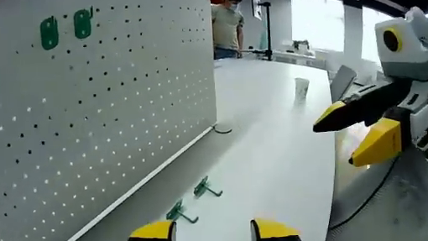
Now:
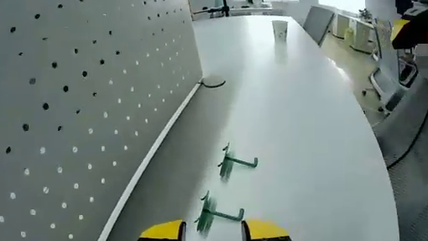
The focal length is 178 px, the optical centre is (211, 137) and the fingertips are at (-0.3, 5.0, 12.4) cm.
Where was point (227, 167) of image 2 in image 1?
[201, 191]
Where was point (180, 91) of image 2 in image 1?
[193, 131]
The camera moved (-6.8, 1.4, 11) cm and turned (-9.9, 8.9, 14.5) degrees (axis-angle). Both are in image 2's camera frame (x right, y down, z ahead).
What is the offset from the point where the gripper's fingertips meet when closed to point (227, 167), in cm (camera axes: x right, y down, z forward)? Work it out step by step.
Same point in image 1: (201, 191)
Lens distortion: small
Without the rotation = (201, 191) rotated by (9.9, -8.9, -14.5) degrees = (184, 164)
Shift in x = 184 − 227 = -43 px
Pixels from centre = 184 − 211 = -27 px
Depth = (focal length × move right − pixels from centre × move ahead) / shift = (178 × (-6.8) − (-27) × 11) / (-43) = (-1210.4 − (-297)) / (-43) = -913.4 / (-43) = 21.2 cm
Right of the camera = (x − centre x) × depth / focal length = (227 − 211) × 21.2 / 178 = 1.9 cm
Down from the camera = (y − centre y) × depth / focal length = (167 − 137) × 21.2 / 178 = 3.6 cm
From the fingertips = (right, down, depth) − fingertips = (1.9, 3.6, 21.2) − (-0.3, 5.0, 12.4) = (2.2, -1.4, 8.8) cm
Between the fingers? no
